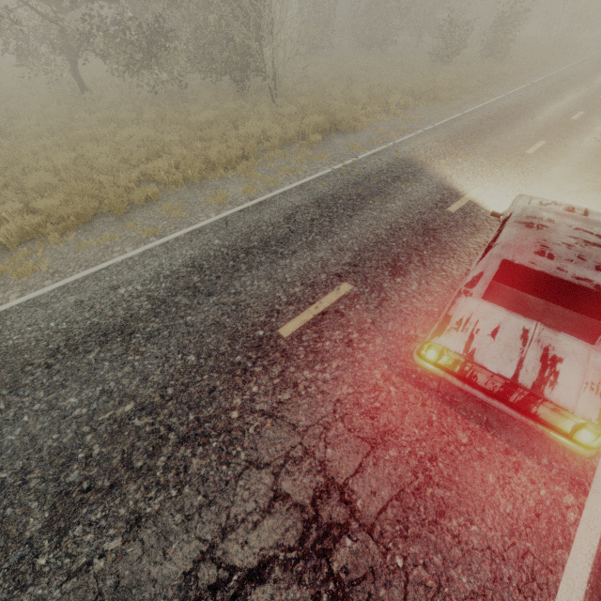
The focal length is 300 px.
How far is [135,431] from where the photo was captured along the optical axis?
331 cm

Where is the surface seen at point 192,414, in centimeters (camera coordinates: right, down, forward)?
(-123, 131, 345)

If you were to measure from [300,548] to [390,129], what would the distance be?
1326cm

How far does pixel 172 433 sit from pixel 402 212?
602 centimetres

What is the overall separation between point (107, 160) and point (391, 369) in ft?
30.7

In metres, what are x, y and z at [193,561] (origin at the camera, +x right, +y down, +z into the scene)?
(-0.91, 2.22, 2.56)

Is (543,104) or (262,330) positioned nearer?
(262,330)

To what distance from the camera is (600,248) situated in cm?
326

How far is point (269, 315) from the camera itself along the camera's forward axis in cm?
451

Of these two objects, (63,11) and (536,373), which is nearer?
(536,373)

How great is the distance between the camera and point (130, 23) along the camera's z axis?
14758mm

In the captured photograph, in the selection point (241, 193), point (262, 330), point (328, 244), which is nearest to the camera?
point (262, 330)

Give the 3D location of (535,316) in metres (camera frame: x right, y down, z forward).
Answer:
(2.56, 0.18, 3.27)

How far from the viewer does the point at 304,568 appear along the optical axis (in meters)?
2.54

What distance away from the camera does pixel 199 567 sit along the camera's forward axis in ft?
8.30

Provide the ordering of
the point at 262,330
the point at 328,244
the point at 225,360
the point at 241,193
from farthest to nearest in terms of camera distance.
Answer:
the point at 241,193 > the point at 328,244 > the point at 262,330 > the point at 225,360

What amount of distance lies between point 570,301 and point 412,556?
3.68 meters

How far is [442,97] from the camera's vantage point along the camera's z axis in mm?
14461

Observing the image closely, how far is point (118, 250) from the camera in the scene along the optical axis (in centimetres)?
619

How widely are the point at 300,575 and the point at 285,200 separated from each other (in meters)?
6.72

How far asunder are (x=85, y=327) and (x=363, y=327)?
4090mm

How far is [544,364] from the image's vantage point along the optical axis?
9.50 ft

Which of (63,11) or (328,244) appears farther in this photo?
(63,11)
